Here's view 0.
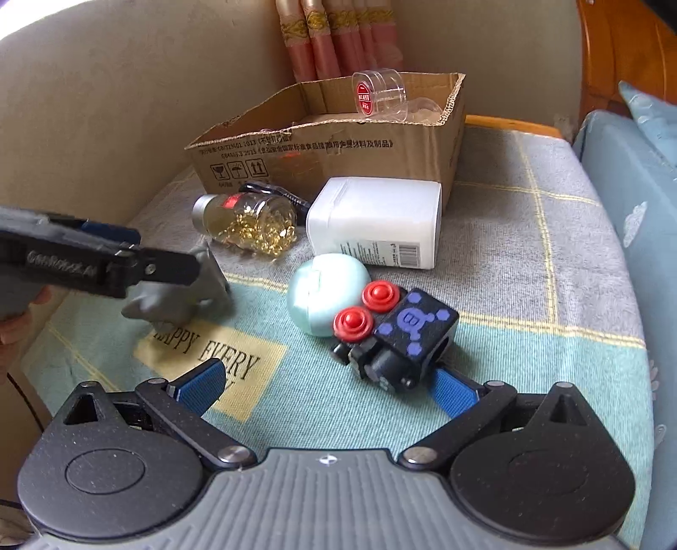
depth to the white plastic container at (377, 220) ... 18.9 cm
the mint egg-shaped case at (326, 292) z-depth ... 17.9 cm
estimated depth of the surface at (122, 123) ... 34.2 cm
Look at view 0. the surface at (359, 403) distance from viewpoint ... 15.3 cm
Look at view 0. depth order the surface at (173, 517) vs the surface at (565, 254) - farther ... the surface at (565, 254)
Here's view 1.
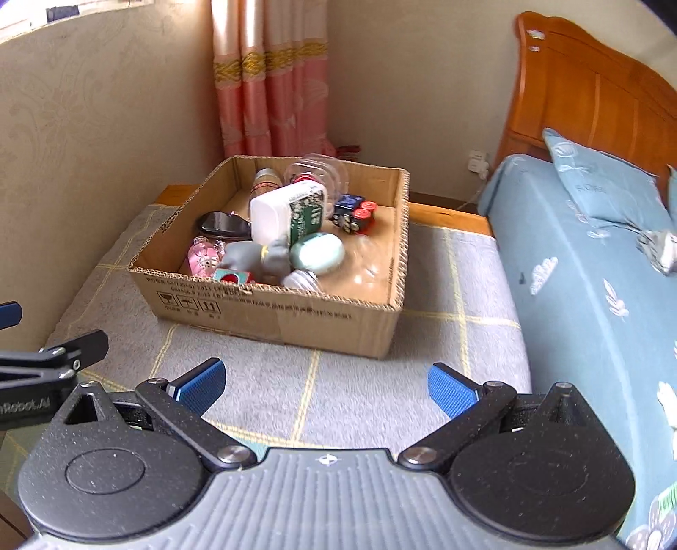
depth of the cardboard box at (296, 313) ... 25.4 cm
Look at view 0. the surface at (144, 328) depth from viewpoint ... 22.5 cm
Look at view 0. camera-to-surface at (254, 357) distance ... 18.7 cm
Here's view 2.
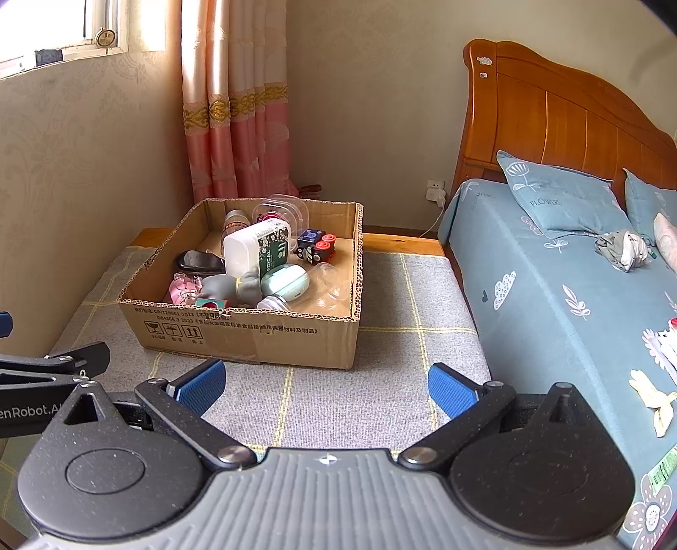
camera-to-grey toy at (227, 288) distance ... 33.6 cm
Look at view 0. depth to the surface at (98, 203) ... 34.3 cm
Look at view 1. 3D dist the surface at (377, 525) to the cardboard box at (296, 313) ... 21.9 cm
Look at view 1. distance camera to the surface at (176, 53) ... 43.3 cm
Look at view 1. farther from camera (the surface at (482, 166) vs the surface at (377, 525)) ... the surface at (482, 166)
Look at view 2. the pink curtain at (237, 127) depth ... 68.0 cm
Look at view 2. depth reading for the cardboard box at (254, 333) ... 29.1 cm
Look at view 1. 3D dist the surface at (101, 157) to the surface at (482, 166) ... 138.4 cm
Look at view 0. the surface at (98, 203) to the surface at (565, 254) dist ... 52.8 cm
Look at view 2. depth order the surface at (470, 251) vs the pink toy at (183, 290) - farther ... the surface at (470, 251)
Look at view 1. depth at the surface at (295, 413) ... 25.6 cm
